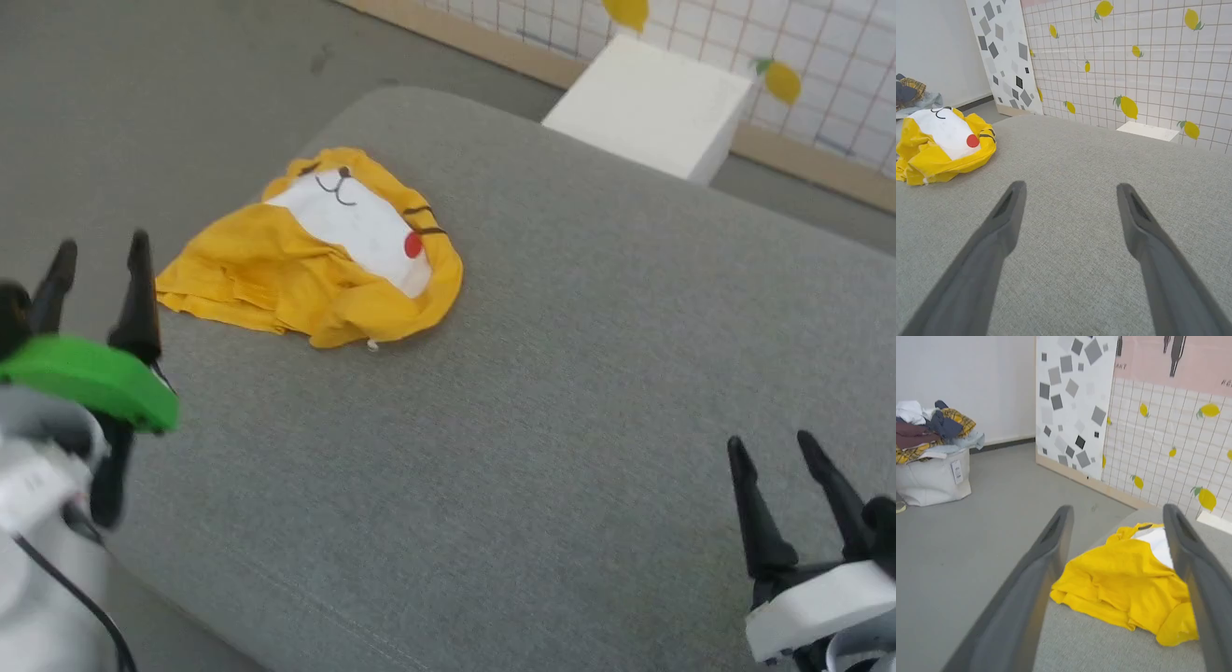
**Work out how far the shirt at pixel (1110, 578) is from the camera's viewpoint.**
Approx. 32.3 cm.

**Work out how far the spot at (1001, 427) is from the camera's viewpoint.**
Approx. 180.1 cm.

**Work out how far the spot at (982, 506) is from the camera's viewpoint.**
Approx. 121.8 cm.

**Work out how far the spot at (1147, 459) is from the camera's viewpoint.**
Approx. 101.7 cm.

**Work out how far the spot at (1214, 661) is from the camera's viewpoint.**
Approx. 5.0 cm.

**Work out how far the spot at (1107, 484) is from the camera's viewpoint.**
Approx. 124.6 cm.

